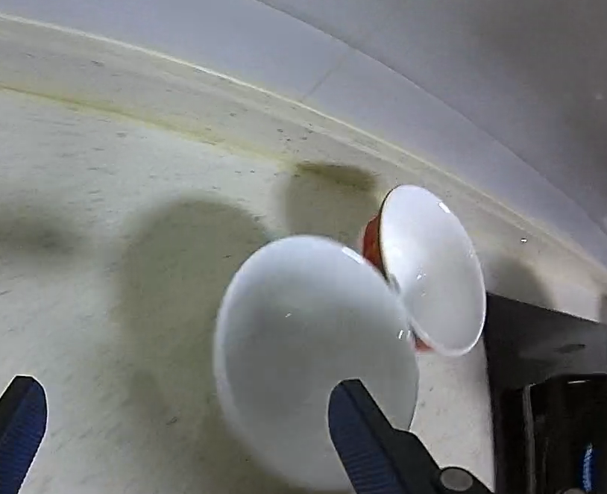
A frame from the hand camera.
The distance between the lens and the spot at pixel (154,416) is 6.5 in.
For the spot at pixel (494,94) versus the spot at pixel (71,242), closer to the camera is the spot at pixel (71,242).
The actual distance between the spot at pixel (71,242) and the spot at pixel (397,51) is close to 7.0 in.
